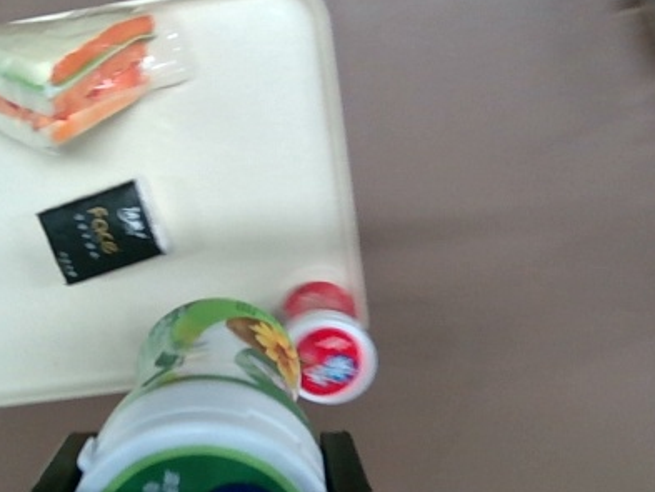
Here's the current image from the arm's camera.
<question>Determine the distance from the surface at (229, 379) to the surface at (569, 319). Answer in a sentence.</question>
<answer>In the real scene, the surface at (229, 379) and the surface at (569, 319) are separated by 395mm, point to point.</answer>
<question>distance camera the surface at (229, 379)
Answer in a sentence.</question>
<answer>Looking through the camera, the surface at (229, 379) is about 137mm away.</answer>
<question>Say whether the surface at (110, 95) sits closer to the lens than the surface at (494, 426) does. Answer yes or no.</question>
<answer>yes</answer>
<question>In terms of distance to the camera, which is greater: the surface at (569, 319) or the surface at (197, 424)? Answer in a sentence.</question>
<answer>Between the surface at (569, 319) and the surface at (197, 424), the greater distance from the camera belongs to the surface at (569, 319).</answer>
